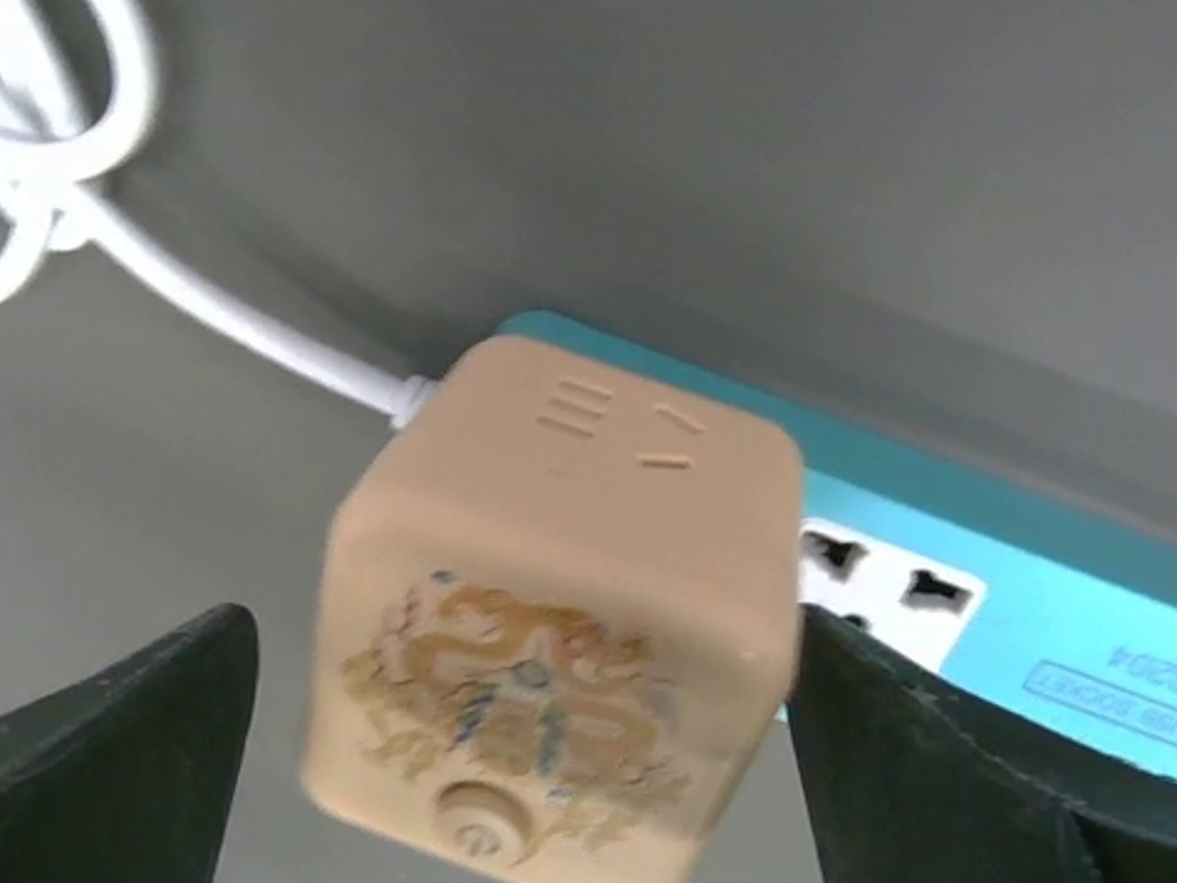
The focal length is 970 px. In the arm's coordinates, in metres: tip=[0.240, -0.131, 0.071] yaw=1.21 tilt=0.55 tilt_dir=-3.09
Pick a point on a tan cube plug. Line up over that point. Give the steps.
Tan cube plug: at (556, 626)
Where the gripper would land: (518, 623)
Offset right in the picture ≈ 0.013 m
Offset up in the picture ≈ 0.018 m
Picture right, in the arm's axes = (cos(yaw), sin(yaw)) = (cos(1.21), sin(1.21)) = (0.353, 0.936)
Picture up, in the arm's axes = (-sin(yaw), cos(yaw)) = (-0.936, 0.353)
Move = offset right × picture right + offset up × picture up = 0.013 × (0.353, 0.936) + 0.018 × (-0.936, 0.353) = (-0.012, 0.019) m
Goal = tip + move = (0.240, -0.131) + (-0.012, 0.019) = (0.228, -0.112) m
Distance to move = √((-0.012)² + 0.019²) = 0.022 m
Lined up to begin with (within 0.02 m)? 0.022 ≥ 0.02, so no
